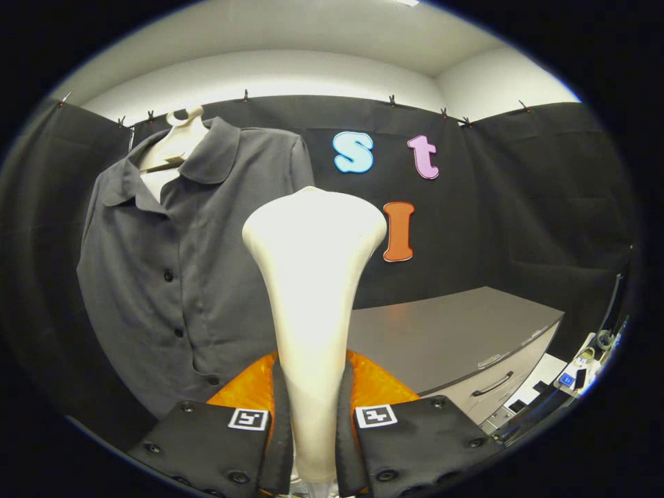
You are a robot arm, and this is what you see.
Q: Find the distance between point (153, 358) and the camera. Report lengths in centimetres. Digits only.
A: 22.2
Q: Work out whether point (223, 200) or the cream plastic garment steamer located at (313, 277) is the more distant one.
A: point (223, 200)
Q: From the camera, how far is point (200, 311)? Report lengths in centimetres. Digits only.
A: 24.7
Q: From where the camera stands, is point (398, 126) or point (279, 187) closer?
A: point (279, 187)
